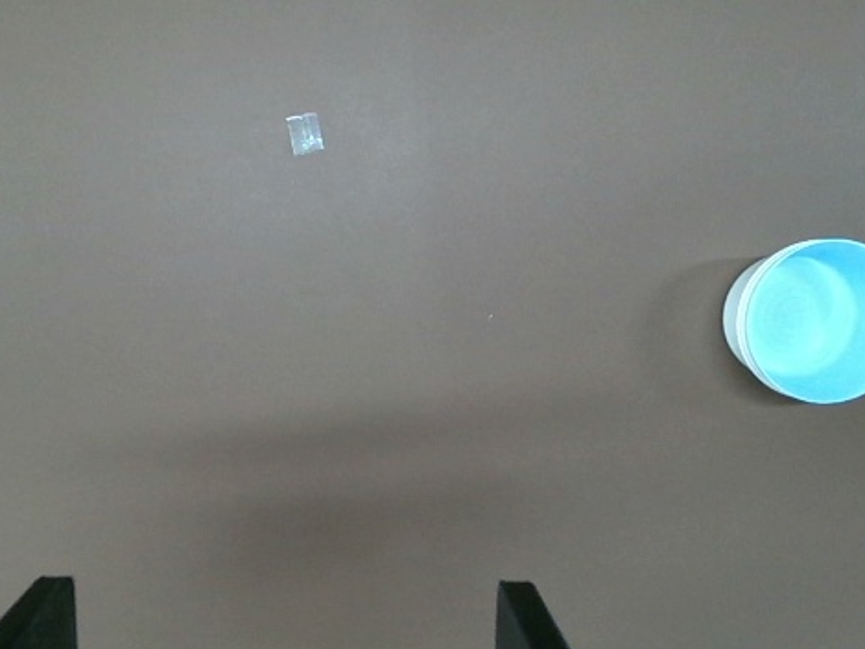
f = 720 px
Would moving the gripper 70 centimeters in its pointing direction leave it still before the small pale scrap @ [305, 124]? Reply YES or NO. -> NO.
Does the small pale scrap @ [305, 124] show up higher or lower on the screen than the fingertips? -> Higher.
